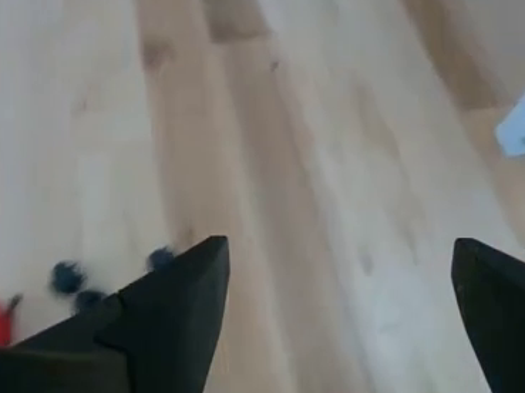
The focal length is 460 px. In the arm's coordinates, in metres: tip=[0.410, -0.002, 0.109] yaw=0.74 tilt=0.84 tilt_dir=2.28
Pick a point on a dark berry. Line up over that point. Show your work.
Dark berry: pixel (67, 276)
Where the gripper would land: (314, 334)
Offset right in the image ≈ -0.115 m
Offset up in the image ≈ 0.022 m
Image right, in the arm's axes = (cos(yaw), sin(yaw)) = (cos(0.74), sin(0.74)) = (0.738, 0.674)
Image up, in the arm's axes = (-sin(yaw), cos(yaw)) = (-0.674, 0.738)
Move = offset right × image right + offset up × image up = -0.115 × (0.738, 0.674) + 0.022 × (-0.674, 0.738) = (-0.100, -0.061) m
Goal = tip + move = (0.410, -0.002) + (-0.100, -0.061) = (0.310, -0.063) m
Length of the move = √((-0.100)² + (-0.061)²) = 0.117 m
Already lined up (within 0.02 m)? 0.117 ≥ 0.02, so no
